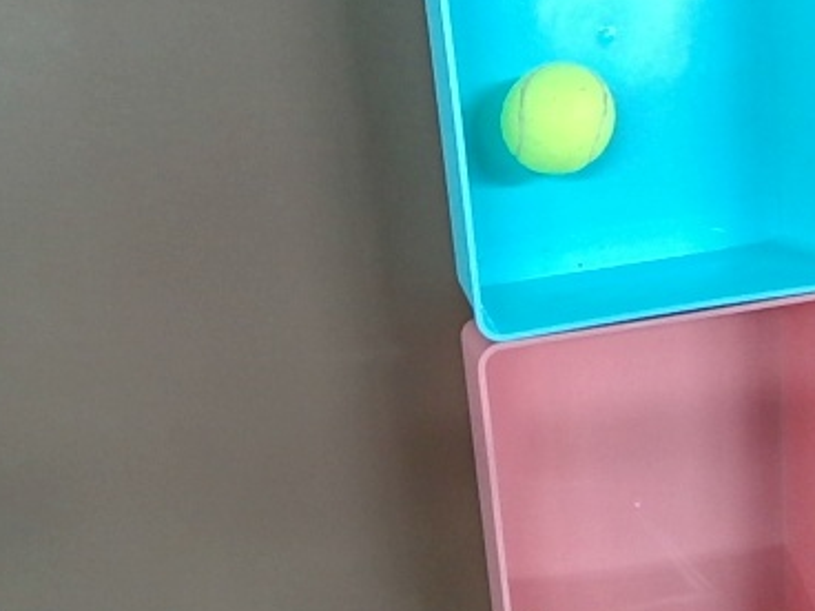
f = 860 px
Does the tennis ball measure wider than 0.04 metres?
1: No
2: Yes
2

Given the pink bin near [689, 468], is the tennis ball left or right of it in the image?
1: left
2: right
1

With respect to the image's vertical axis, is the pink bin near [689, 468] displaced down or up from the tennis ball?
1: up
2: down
2

